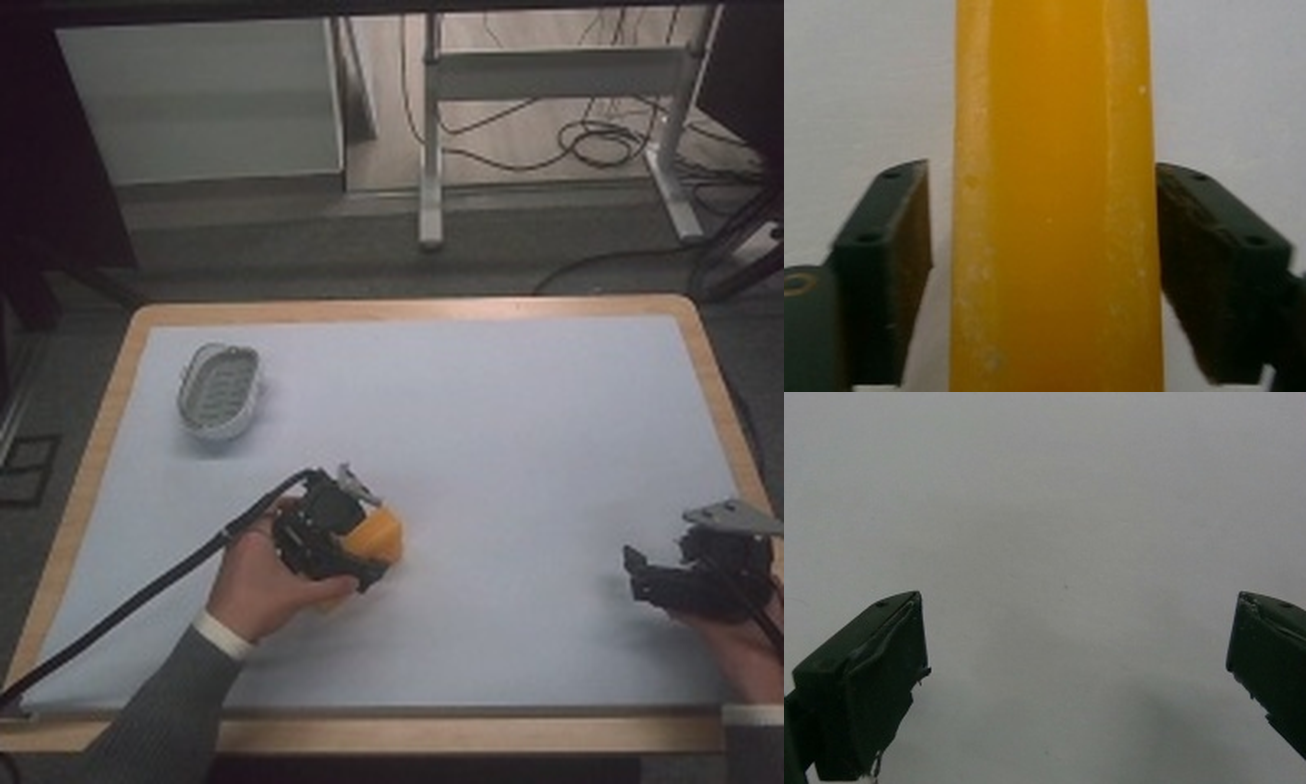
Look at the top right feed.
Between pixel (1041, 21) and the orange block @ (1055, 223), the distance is 3 centimeters.
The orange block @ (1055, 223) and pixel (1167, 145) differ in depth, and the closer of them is the orange block @ (1055, 223).
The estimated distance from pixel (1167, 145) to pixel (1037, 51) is 7 centimeters.
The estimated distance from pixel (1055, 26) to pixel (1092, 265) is 4 centimeters.
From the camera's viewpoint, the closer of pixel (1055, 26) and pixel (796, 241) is pixel (1055, 26).
